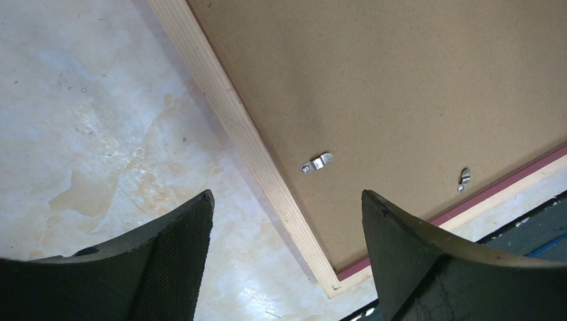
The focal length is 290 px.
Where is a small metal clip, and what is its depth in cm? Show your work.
Position in the image: (315, 164)
Edge pixels: (301, 172), (332, 155)
Span in pixels = sqrt((332 - 301)^2 + (172 - 155)^2) = 35 px
Actual span: about 2.5 cm
Depth = focal length * actual span / span in pixels = 290 * 2.5 / 35 = 20.7 cm
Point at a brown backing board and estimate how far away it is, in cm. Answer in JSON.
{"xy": [412, 86], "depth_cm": 20.1}
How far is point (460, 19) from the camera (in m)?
0.189
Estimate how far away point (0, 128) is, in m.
0.148
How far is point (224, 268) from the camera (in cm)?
22.7
